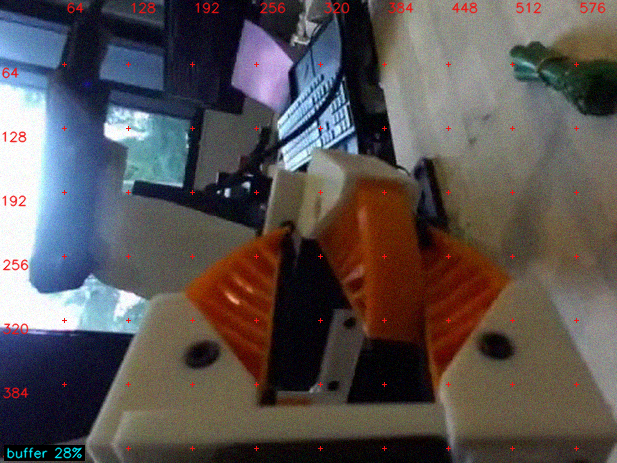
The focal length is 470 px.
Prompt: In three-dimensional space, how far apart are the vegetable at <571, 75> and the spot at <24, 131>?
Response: 272.1 centimetres

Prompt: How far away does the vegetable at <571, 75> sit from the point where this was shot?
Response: 27.3 centimetres

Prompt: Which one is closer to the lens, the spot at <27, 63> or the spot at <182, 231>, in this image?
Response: the spot at <182, 231>

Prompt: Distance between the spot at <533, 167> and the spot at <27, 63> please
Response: 254.9 centimetres

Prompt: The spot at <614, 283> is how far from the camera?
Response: 25.7 centimetres

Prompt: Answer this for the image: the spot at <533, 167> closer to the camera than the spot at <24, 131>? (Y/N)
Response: Y

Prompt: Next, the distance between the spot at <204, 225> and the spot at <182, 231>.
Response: 1.2 centimetres

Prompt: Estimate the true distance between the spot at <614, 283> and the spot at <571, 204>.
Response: 6.2 centimetres

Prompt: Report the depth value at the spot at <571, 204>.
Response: 29.7 centimetres

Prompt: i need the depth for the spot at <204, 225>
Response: 26.7 centimetres

